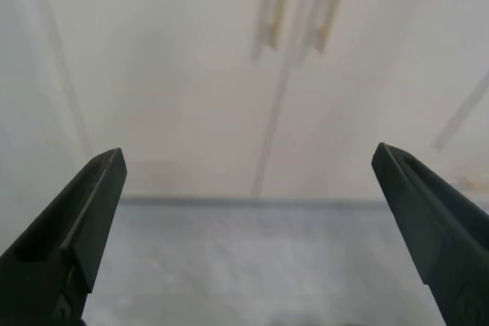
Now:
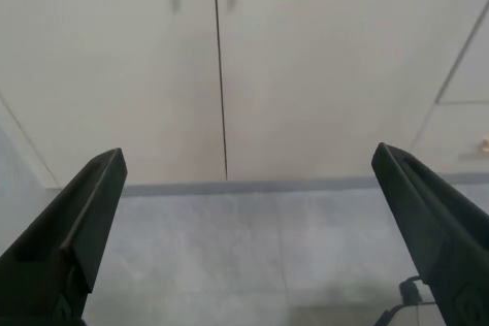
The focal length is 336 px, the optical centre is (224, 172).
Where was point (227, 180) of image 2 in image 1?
[257, 195]
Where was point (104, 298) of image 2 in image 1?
[137, 299]
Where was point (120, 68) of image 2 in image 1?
[200, 100]
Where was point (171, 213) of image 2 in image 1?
[198, 222]
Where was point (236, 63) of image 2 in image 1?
[298, 108]
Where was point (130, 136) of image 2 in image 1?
[186, 155]
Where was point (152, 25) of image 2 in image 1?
[241, 71]
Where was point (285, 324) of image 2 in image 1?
out of view
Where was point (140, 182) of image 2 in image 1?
[180, 193]
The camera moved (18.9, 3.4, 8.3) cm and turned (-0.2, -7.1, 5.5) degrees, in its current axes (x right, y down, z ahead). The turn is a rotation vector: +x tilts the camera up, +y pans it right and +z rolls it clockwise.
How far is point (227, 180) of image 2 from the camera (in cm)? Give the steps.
In image 1: (257, 195)
Lens distortion: small
Without the rotation = (257, 195) rotated by (0.2, 7.1, -5.5) degrees = (302, 189)
Shift in x = 302 − 227 = 75 px
Pixels from centre = 302 − 224 = 78 px
Depth = (focal length × move right − pixels from centre × move ahead) / shift = (336 × 18.9 − 78 × 8.3) / 75 = (6350.4 − 647.4) / 75 = 5703 / 75 = 76.0 cm
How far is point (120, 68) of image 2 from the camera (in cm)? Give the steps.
In image 1: (200, 100)
Lens distortion: small
Without the rotation = (200, 100) rotated by (0.2, 7.1, -5.5) degrees = (235, 100)
Shift in x = 235 − 120 = 115 px
Pixels from centre = 235 − 224 = 11 px
Depth = (focal length × move right − pixels from centre × move ahead) / shift = (336 × 18.9 − 11 × 8.3) / 115 = (6350.4 − 91.3) / 115 = 6259.1 / 115 = 54.4 cm
